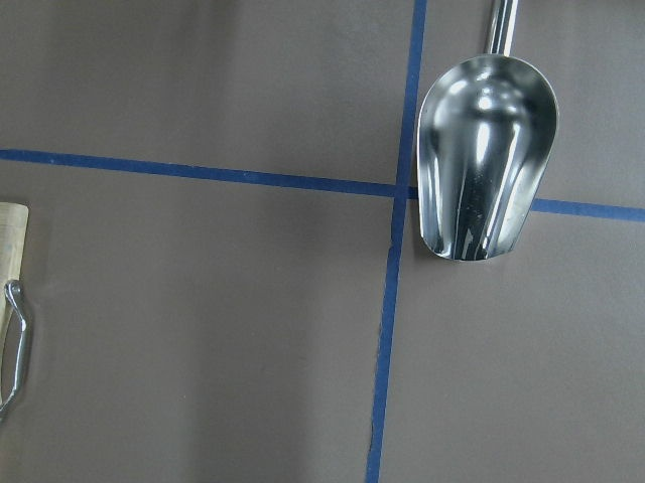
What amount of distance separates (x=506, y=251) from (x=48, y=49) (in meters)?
0.41

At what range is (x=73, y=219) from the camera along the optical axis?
38.4 cm

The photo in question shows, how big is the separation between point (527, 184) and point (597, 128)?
0.09 meters

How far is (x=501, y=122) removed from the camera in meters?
0.34

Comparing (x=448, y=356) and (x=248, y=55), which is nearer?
(x=448, y=356)

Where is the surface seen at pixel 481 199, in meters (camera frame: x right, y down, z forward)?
(0.116, -0.030, 0.344)

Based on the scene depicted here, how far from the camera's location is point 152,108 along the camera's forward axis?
0.39m

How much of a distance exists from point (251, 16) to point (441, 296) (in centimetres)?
27.8

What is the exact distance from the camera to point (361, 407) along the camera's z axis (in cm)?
36.2

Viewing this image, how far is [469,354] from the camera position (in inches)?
14.22

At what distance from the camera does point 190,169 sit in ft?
1.25

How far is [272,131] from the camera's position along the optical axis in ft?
1.25

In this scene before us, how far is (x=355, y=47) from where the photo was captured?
38.3 cm

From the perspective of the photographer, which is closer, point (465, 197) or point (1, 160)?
point (465, 197)

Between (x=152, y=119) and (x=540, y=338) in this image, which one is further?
(x=152, y=119)

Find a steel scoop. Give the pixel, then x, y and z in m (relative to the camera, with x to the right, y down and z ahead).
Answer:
(486, 166), at (0.119, -0.054, 0.340)

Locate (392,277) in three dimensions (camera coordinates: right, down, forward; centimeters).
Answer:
(5.4, 3.0, 36.8)
